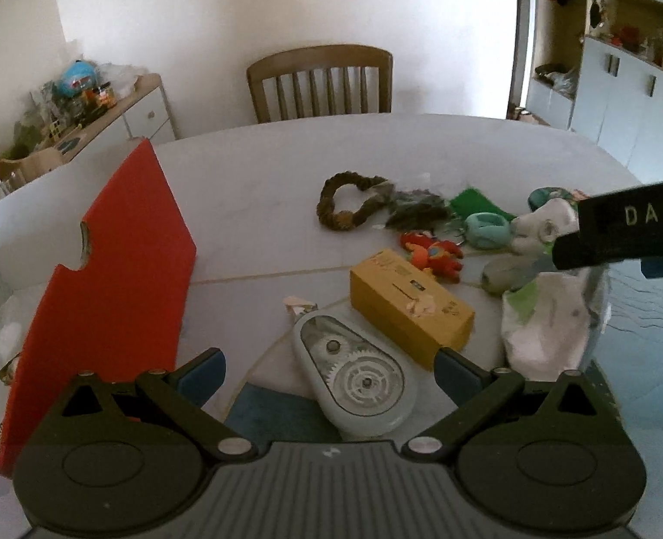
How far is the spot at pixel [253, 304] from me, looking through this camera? About 21.3 cm.
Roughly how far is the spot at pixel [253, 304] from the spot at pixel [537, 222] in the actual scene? About 21.5 cm.
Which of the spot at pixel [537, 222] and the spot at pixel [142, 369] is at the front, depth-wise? The spot at pixel [142, 369].
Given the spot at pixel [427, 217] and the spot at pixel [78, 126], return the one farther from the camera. The spot at pixel [78, 126].
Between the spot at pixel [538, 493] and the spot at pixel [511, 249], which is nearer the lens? The spot at pixel [538, 493].
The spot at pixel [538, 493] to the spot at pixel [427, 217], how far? About 22.0 cm.
